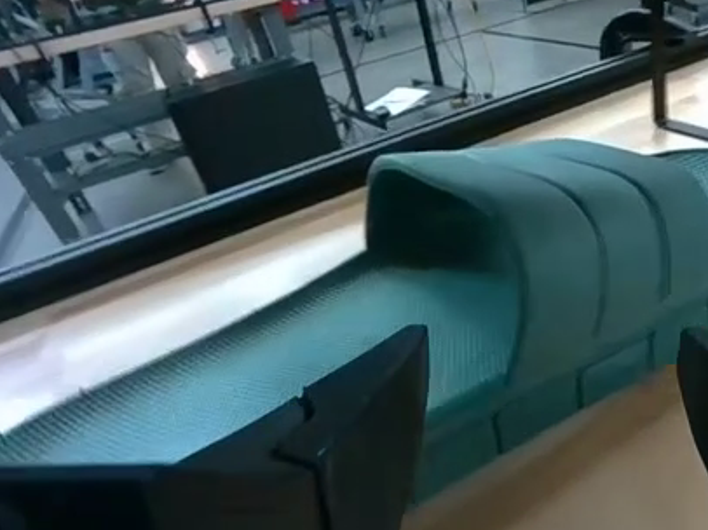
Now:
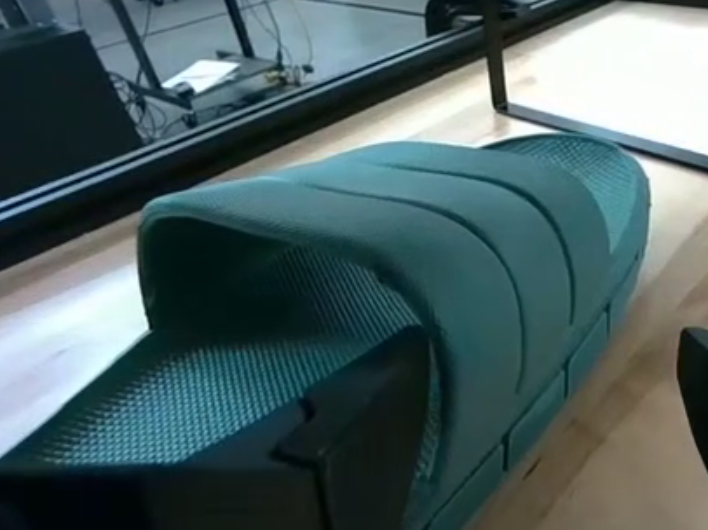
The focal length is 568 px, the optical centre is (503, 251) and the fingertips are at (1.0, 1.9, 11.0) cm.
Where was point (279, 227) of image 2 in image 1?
[449, 183]
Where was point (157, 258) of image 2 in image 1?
[377, 198]
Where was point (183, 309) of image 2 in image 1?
[390, 236]
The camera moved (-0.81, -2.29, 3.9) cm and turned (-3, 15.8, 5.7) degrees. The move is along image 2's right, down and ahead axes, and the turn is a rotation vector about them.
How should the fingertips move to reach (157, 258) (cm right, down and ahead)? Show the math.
Same point in image 1: (377, 198)
Lens distortion: small
Without the rotation = (377, 198) rotated by (3, -15.8, -5.7) degrees = (189, 183)
Parallax in y = 183 - 258 = -75 px
Pixels from centre = 183 - 251 = -68 px
Depth = (focal length * move down - pixels from centre * move ahead) / parallax = (568 * (-2.29) - (-68) * 3.9) / (-75) = (-1300.72 - (-265.2)) / (-75) = -1035.52 / (-75) = 13.8 cm
Right of the camera = (x - centre x) * depth / focal length = (157 - 503) * 13.8 / 568 = -8.4 cm
Down from the camera = (y - centre y) * depth / focal length = (258 - 251) * 13.8 / 568 = 0.2 cm
From the fingertips = (right, down, depth) - fingertips = (-8.4, 0.2, 13.8) - (1.0, 1.9, 11.0) = (-9.4, -1.7, 2.8) cm
If I closed now, would that point be between the fingertips? no
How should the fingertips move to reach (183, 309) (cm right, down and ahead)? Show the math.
Same point in image 1: (390, 236)
Lens distortion: small
Without the rotation = (390, 236) rotated by (3, -15.8, -5.7) degrees = (210, 224)
Parallax in y = 224 - 309 = -85 px
Pixels from centre = 224 - 251 = -27 px
Depth = (focal length * move down - pixels from centre * move ahead) / parallax = (568 * (-2.29) - (-27) * 3.9) / (-85) = (-1300.72 - (-105.3)) / (-85) = -1195.42 / (-85) = 14.1 cm
Right of the camera = (x - centre x) * depth / focal length = (183 - 503) * 14.1 / 568 = -7.9 cm
Down from the camera = (y - centre y) * depth / focal length = (309 - 251) * 14.1 / 568 = 1.4 cm
From the fingertips = (right, down, depth) - fingertips = (-7.9, 1.4, 14.1) - (1.0, 1.9, 11.0) = (-8.9, -0.5, 3.1) cm
If I closed now, would that point be between the fingertips? no
